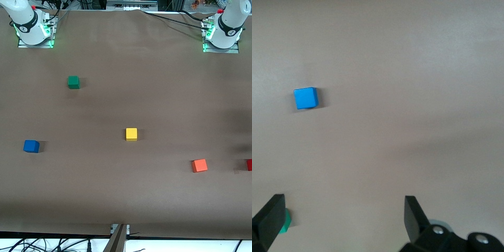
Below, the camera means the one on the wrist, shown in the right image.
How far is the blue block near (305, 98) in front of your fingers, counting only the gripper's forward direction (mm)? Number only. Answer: 356
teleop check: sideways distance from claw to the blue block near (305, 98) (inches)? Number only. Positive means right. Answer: -5
